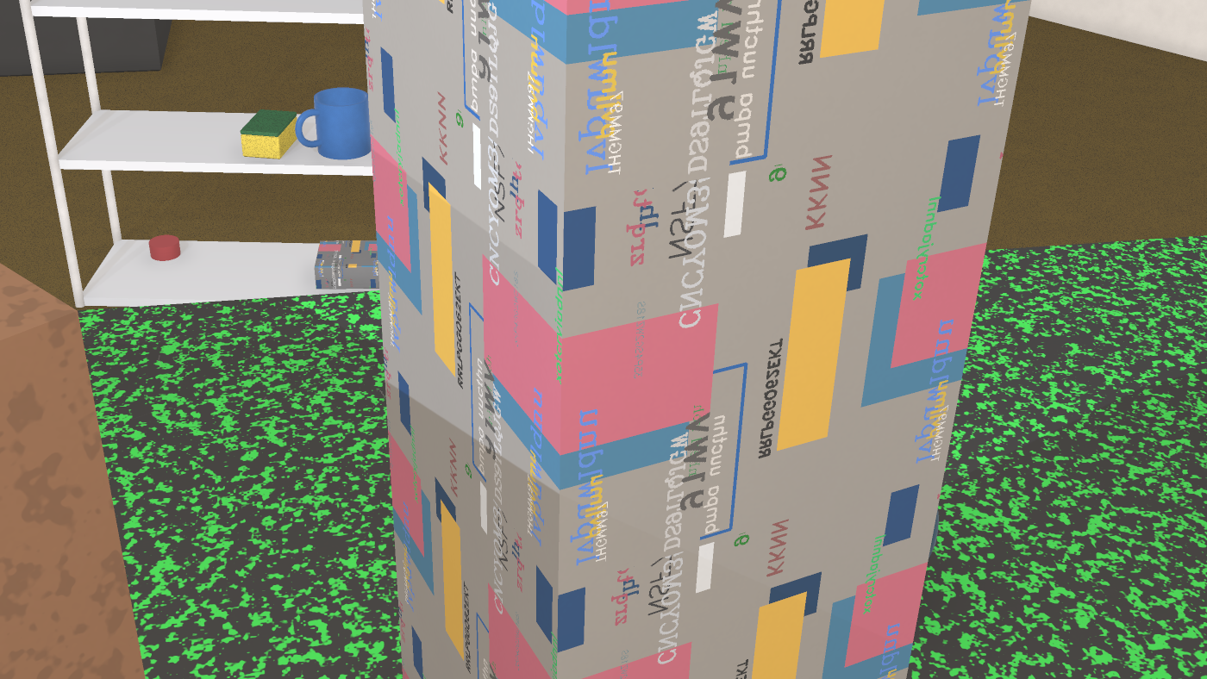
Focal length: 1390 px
Operator: how far away is the point at [851, 445] from the point at [388, 580]
[mm]
Robot: 172 mm
Operator: How far do you reckon the point at [611, 2] is from the point at [784, 512], in mm?
Robot: 86 mm
Operator: Estimate the distance from the camera to the point at [96, 605]. [mm]
Robot: 126 mm
Operator: How far is the point at [407, 313] away from the point at [695, 224], in mm?
Robot: 72 mm
